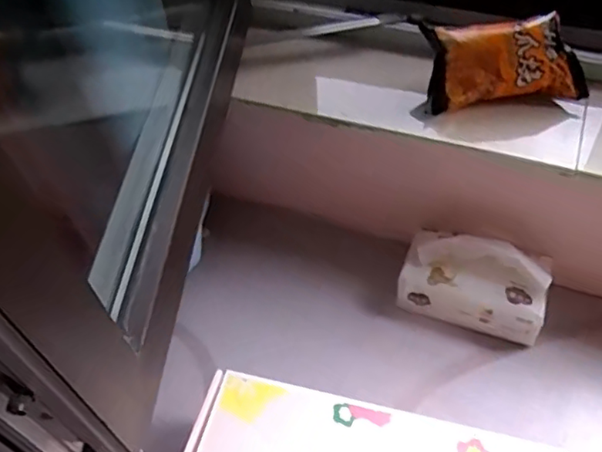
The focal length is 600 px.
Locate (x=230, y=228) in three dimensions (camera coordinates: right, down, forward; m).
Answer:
(-0.100, 0.004, 0.840)

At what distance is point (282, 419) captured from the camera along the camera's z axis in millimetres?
539

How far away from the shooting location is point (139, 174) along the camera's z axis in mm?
482

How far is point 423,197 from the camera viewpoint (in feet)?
2.299

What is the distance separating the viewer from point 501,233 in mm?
720

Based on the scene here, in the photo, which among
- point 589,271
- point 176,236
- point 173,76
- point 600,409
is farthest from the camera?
point 589,271

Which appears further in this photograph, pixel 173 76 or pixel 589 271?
pixel 589 271

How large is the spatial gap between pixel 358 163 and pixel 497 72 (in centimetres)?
17.5

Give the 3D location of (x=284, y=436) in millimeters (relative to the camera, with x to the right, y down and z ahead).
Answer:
(-14, 185, 528)

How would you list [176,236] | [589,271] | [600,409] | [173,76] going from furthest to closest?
1. [589,271]
2. [600,409]
3. [173,76]
4. [176,236]

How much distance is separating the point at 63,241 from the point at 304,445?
39.4cm

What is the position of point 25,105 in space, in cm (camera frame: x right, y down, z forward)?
(-27.4, -12.0, 59.5)

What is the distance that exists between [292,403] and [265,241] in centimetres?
35.5

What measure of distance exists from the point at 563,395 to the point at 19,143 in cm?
62.4

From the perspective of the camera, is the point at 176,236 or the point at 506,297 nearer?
the point at 176,236

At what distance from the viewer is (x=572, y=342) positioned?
65.7cm

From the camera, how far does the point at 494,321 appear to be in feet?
2.117

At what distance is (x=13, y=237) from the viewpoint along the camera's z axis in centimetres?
66.9

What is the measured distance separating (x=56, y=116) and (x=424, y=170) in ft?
1.337

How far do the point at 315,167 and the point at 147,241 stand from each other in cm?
27.3

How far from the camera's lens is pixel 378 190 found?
692 millimetres

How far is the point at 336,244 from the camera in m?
0.926

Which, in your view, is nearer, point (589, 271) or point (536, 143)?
point (536, 143)
